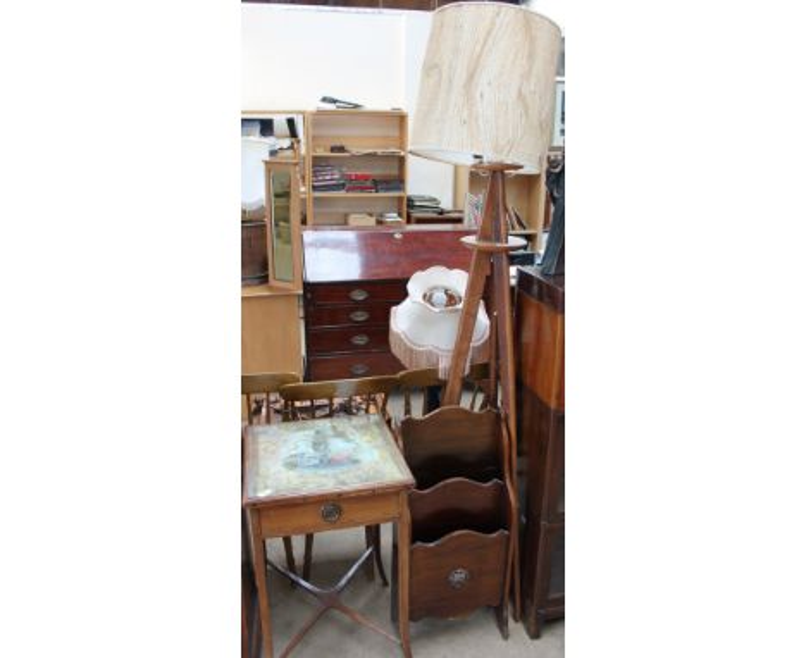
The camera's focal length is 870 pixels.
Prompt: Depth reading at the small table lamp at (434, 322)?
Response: Around 9.8 ft.

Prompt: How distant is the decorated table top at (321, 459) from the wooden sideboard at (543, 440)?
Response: Around 2.3 ft.

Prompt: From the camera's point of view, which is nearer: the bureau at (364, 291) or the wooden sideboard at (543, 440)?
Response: The wooden sideboard.

